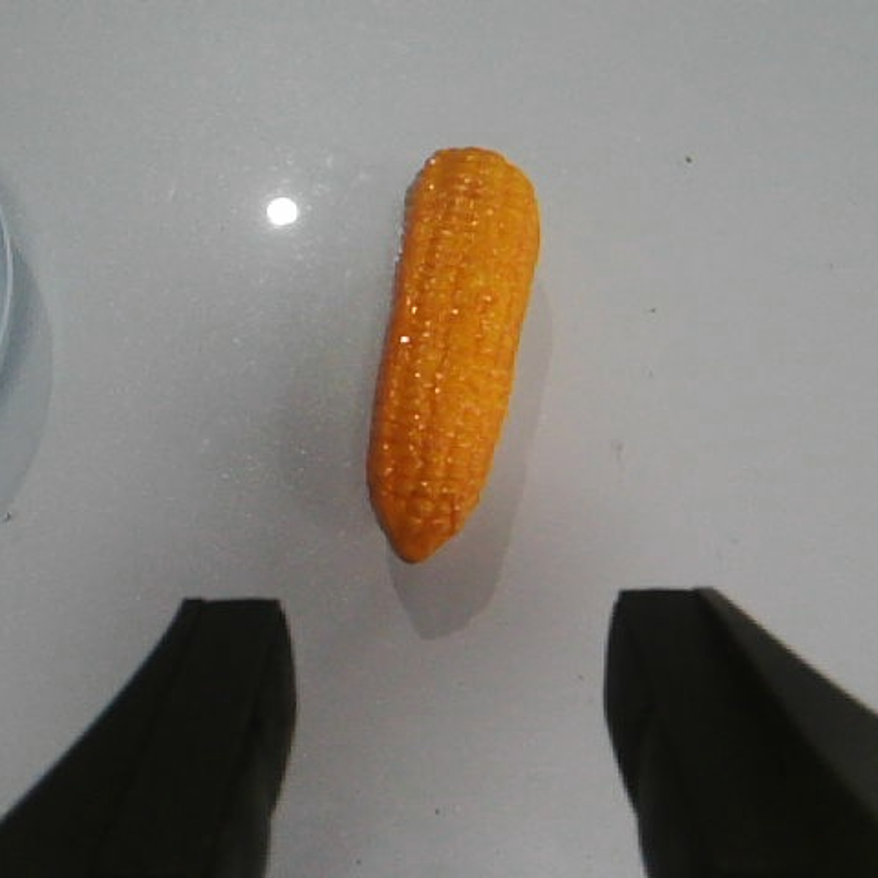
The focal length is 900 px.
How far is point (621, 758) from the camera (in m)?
0.11
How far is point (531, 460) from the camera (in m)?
0.30
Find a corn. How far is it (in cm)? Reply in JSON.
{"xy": [465, 266], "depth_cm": 27.7}
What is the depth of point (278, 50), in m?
0.35
